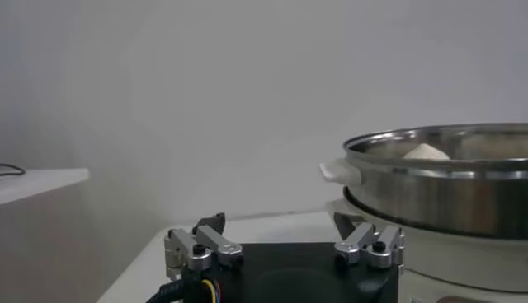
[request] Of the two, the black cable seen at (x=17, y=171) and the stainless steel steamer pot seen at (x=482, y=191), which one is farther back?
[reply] the black cable
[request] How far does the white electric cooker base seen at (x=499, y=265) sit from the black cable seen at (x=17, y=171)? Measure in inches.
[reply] 33.2 inches
